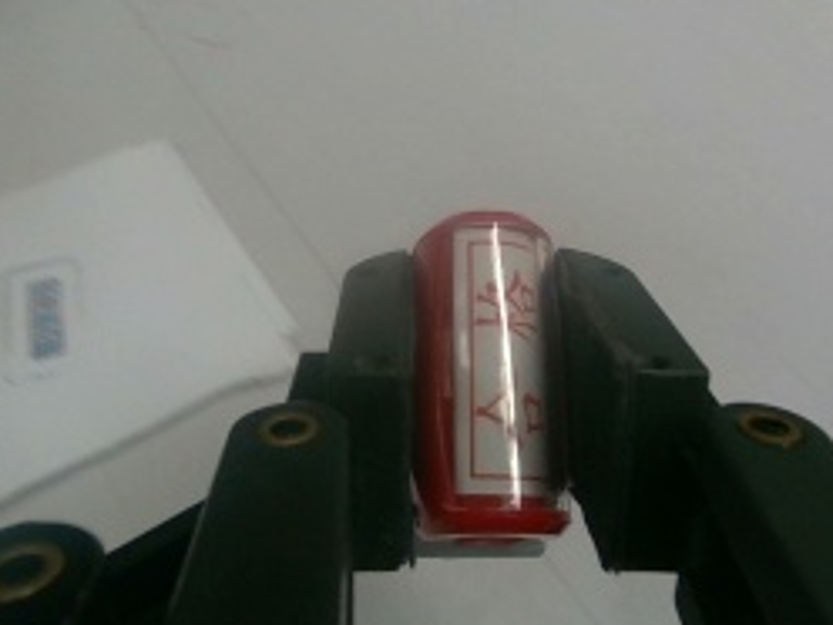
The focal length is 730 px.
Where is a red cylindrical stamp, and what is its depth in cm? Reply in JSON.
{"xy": [485, 455], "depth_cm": 8.7}
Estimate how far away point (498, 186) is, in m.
0.280
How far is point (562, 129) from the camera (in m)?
0.299
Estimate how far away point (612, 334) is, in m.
0.080
